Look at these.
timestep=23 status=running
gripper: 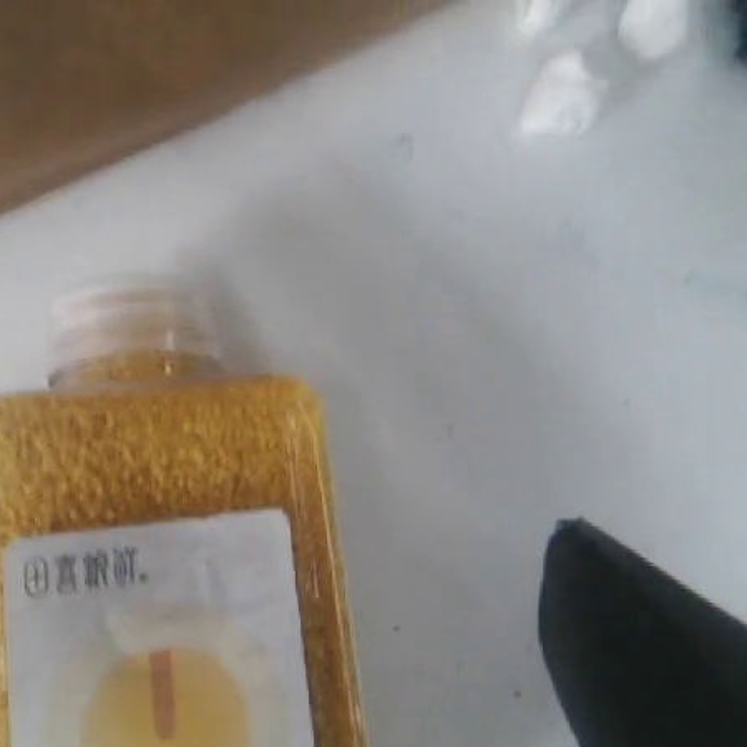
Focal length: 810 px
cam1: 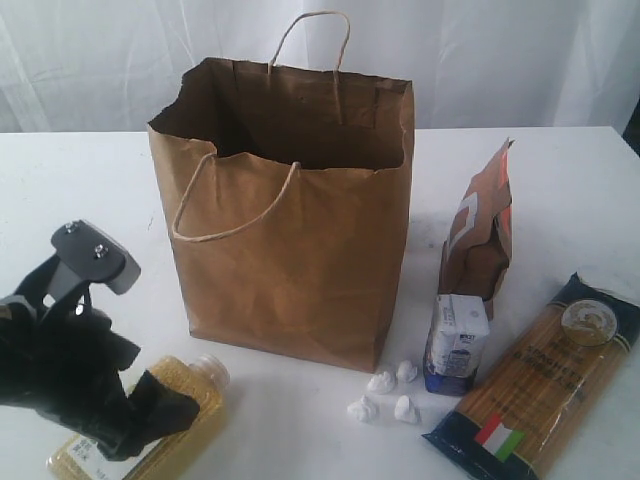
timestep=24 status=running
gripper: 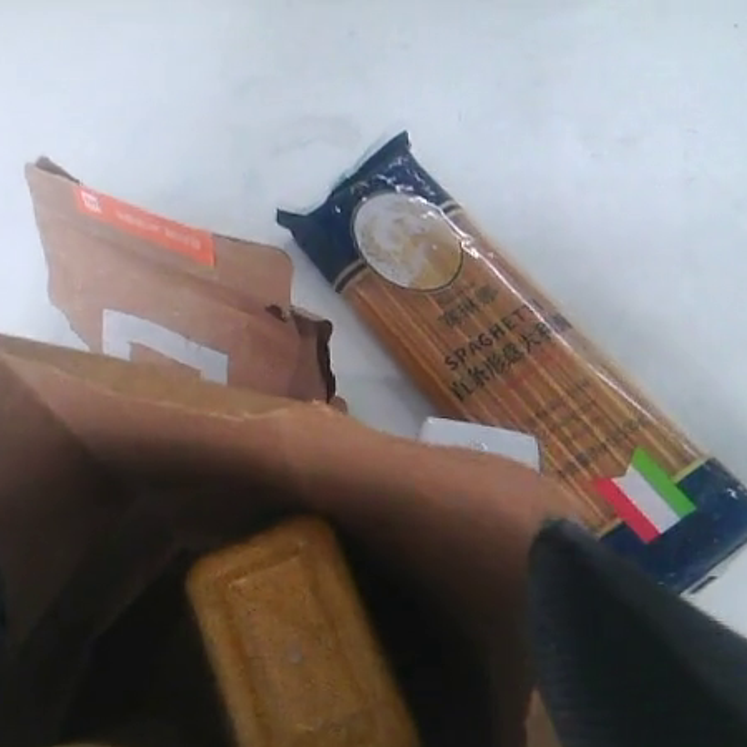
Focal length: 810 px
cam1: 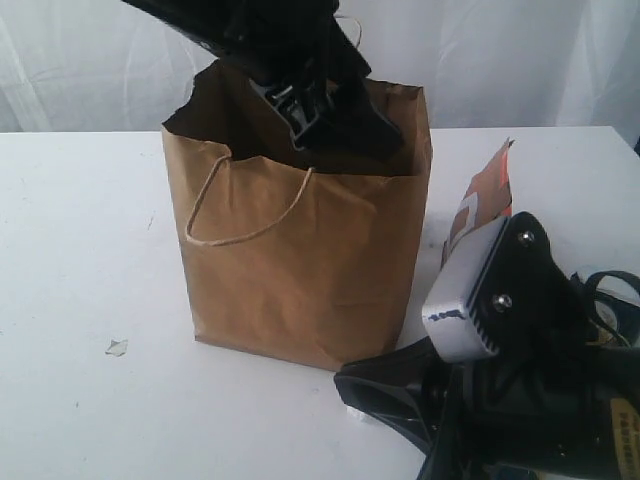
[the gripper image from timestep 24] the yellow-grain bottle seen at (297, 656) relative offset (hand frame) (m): right 0.012; down 0.101; forward 0.103
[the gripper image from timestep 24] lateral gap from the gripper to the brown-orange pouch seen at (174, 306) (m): left 0.035
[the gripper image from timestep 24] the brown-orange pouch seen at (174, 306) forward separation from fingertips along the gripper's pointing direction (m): 0.231
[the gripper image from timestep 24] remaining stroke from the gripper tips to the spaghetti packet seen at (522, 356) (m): 0.293
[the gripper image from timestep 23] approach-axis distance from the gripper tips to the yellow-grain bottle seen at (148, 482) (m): 0.048
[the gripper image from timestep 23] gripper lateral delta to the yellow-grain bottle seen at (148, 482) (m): left 0.023
